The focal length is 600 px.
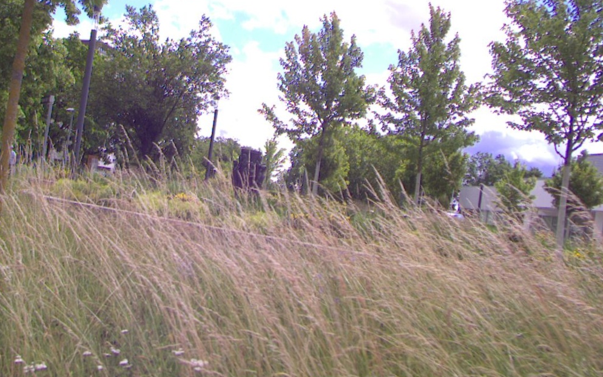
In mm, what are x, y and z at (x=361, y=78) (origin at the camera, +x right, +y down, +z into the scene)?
(1695, -3129, 17995)

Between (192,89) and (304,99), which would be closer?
(304,99)

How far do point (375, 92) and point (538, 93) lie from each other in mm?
8598

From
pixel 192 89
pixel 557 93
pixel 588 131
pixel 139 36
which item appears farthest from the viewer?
pixel 139 36

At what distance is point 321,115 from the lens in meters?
18.0

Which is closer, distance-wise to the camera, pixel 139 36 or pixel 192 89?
pixel 192 89

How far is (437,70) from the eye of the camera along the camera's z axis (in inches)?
713

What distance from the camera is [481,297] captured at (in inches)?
145

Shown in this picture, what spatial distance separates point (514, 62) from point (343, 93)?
7.32m

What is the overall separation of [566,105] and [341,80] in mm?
8452

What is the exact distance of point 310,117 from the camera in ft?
67.3

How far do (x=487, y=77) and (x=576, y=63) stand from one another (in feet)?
7.66

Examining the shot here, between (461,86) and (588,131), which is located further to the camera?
(461,86)

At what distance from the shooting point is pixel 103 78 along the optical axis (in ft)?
105

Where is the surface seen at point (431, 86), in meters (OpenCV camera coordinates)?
(3.65, -2.83, 17.79)

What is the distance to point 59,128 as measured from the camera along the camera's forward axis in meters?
45.1

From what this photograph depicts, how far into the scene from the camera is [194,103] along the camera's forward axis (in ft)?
109

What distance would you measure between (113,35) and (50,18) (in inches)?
540

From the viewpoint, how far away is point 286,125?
18.9m

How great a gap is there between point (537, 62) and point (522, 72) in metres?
0.53

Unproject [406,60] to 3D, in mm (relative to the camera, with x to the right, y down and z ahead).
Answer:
(3102, -3721, 18638)

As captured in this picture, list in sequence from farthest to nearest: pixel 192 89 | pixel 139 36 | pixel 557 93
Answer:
pixel 139 36, pixel 192 89, pixel 557 93

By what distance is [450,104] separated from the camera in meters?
18.4
